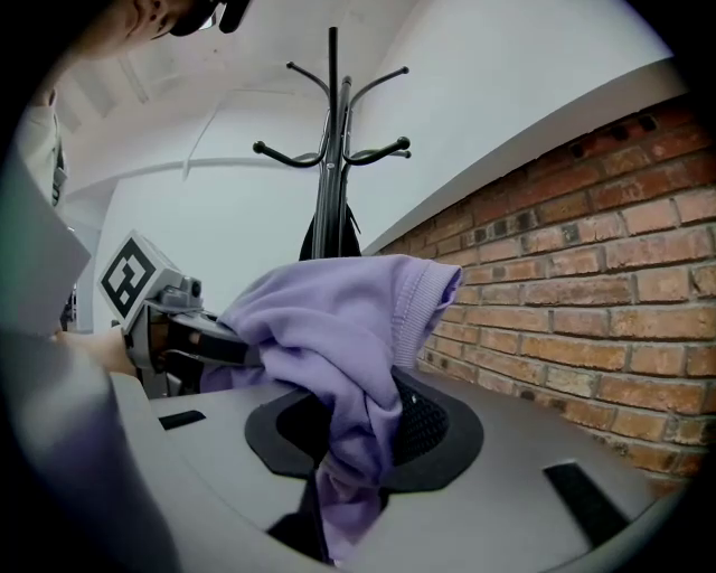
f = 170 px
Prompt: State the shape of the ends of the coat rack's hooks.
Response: The hooks end in small round knobs.

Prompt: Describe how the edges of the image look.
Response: The corners are black and the view is curved, as with a fisheye lens.

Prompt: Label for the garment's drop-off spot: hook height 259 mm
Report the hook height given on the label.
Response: 259 mm

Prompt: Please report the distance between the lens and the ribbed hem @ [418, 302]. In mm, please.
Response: 104mm

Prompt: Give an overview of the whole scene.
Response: A light purple garment with a ribbed edge is held up in front of a black coat stand. A brick wall is on the right, a white wall is behind, and another gripper-like device with a black-and-white marker is on the left. Part of a person's face shows at the top left.

